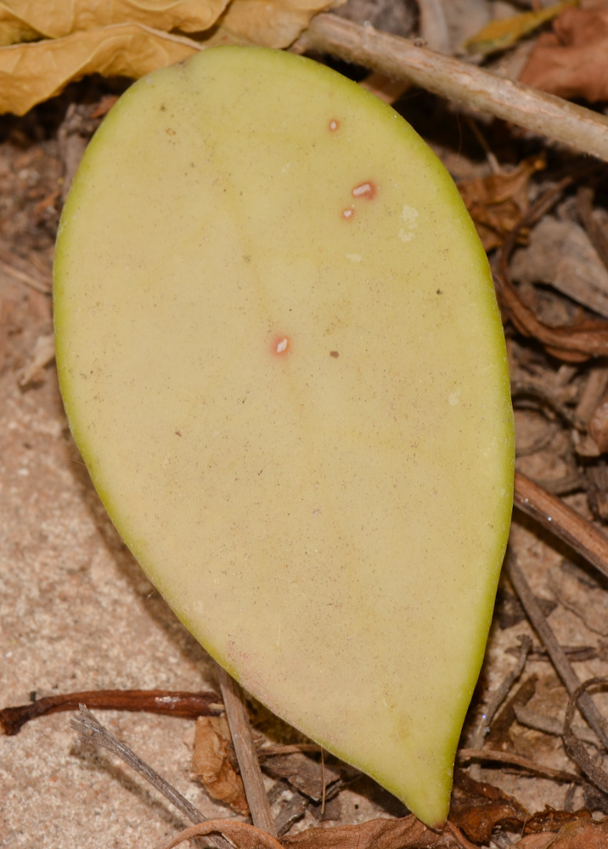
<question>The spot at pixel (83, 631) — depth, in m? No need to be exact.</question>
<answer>0.15 meters</answer>
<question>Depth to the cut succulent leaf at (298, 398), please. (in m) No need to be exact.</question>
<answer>0.14 meters</answer>
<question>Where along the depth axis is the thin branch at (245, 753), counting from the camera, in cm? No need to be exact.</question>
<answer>14 centimeters</answer>
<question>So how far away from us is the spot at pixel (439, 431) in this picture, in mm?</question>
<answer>135 millimeters</answer>
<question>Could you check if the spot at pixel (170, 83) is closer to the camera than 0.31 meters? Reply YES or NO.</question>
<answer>YES</answer>
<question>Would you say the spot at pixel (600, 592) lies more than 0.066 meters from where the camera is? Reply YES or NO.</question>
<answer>YES</answer>
